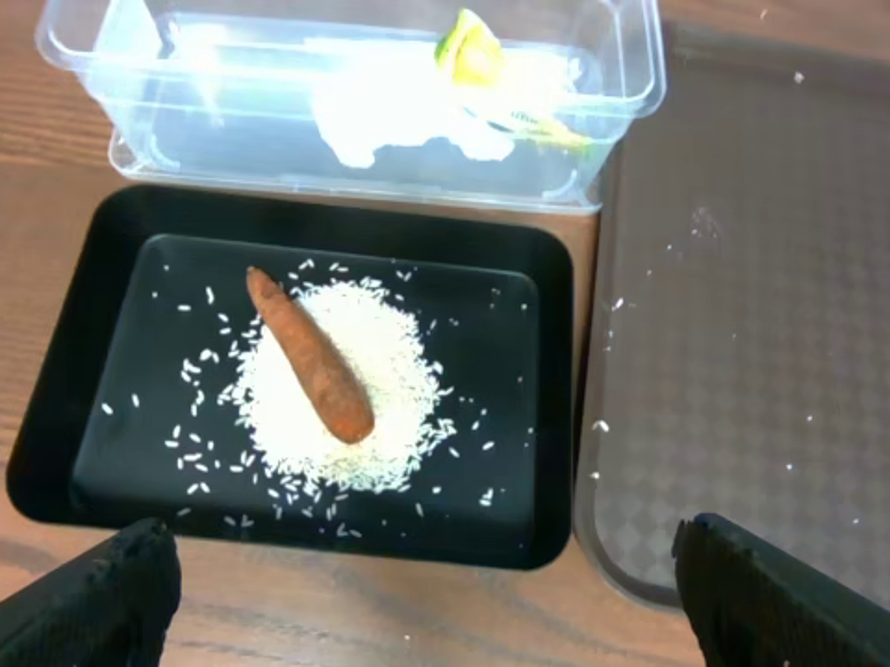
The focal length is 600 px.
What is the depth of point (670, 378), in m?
0.36
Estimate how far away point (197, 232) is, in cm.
37.2
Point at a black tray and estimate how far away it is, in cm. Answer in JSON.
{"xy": [178, 239], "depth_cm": 37.4}
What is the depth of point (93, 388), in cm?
33.4
